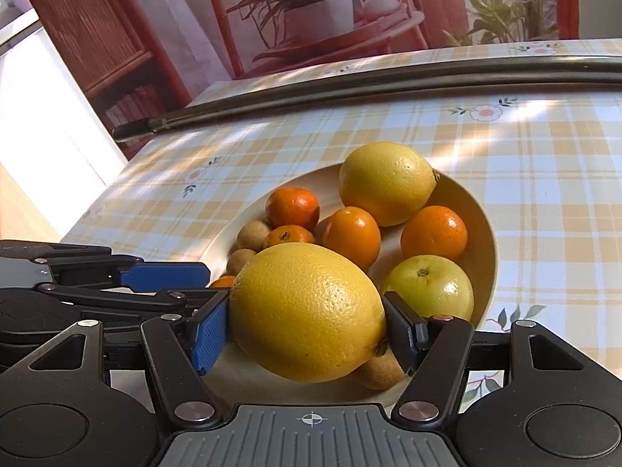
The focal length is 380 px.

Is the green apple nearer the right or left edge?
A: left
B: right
B
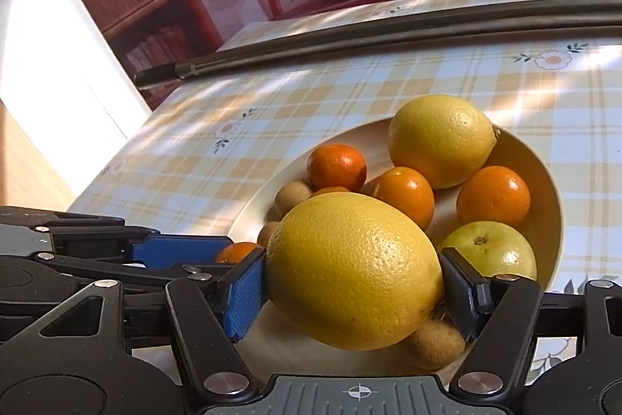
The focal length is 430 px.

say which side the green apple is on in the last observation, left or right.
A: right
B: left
A
